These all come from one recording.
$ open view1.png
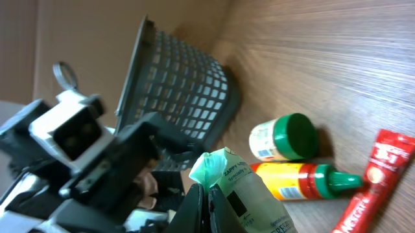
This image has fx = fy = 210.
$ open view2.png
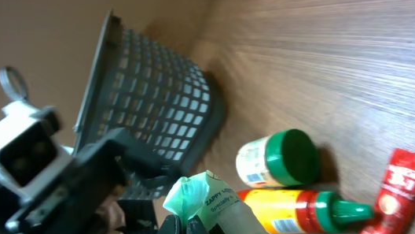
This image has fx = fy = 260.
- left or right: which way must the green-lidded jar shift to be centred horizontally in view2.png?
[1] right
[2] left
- [2]
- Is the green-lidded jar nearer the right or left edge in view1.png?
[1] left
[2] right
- [2]
